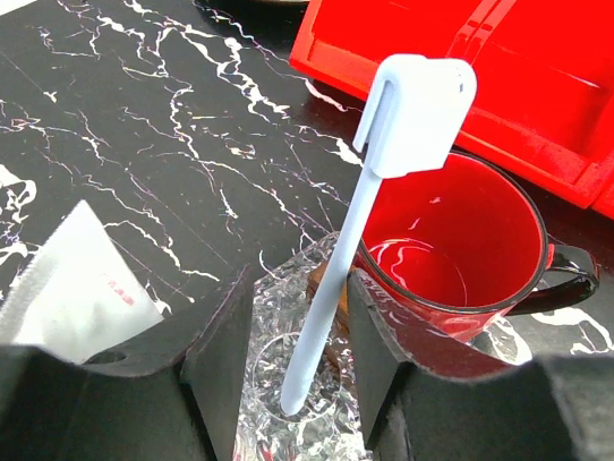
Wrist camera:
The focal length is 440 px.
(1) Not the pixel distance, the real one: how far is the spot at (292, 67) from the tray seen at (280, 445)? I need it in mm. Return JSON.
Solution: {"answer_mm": 272}
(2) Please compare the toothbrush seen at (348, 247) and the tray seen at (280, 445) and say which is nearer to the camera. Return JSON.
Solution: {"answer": "toothbrush"}
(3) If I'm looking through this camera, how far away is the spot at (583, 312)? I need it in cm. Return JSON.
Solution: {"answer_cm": 27.9}
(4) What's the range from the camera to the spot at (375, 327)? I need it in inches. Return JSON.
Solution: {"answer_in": 3.7}
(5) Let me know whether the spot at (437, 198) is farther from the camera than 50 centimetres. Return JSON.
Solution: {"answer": false}
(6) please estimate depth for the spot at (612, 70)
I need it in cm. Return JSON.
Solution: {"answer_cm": 37.7}
